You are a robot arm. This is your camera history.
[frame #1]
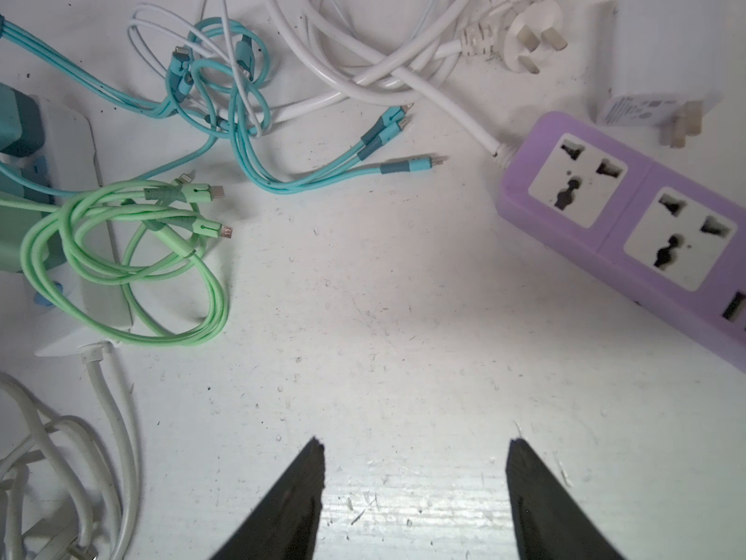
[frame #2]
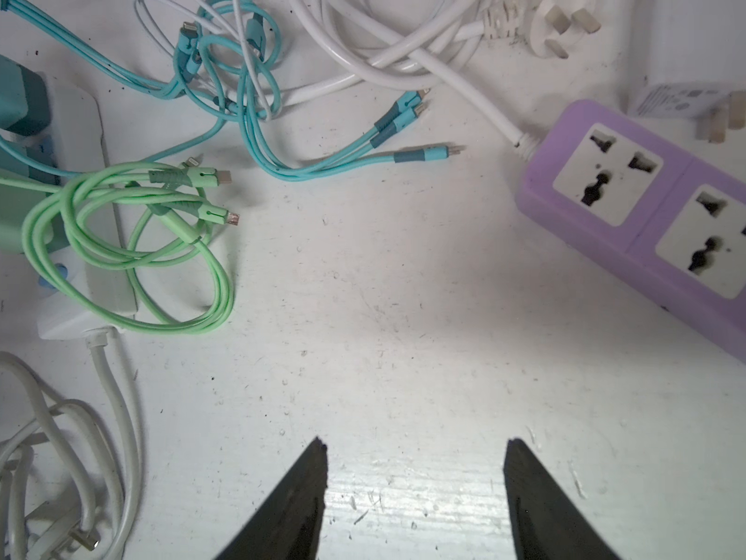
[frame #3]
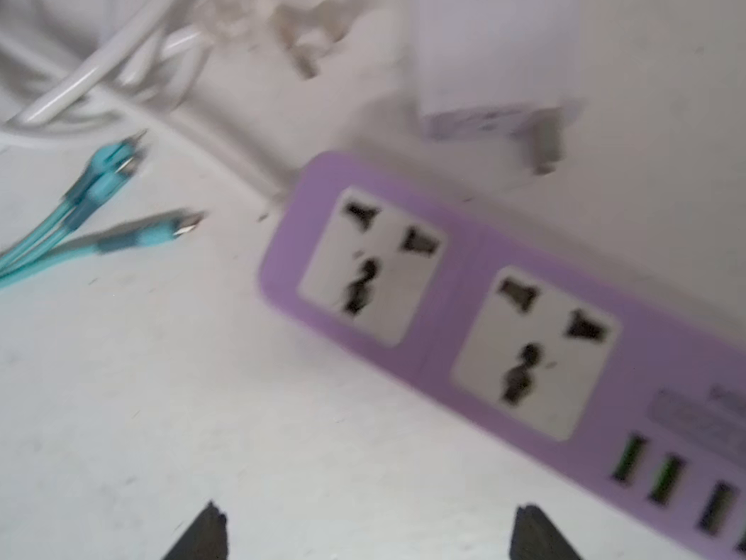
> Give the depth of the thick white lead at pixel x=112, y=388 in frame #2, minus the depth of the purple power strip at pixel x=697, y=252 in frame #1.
9.0 centimetres
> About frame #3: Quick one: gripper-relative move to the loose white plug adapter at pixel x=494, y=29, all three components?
3.8 centimetres right, 8.0 centimetres up, 9.4 centimetres forward
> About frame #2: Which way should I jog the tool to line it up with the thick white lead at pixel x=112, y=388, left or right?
Left
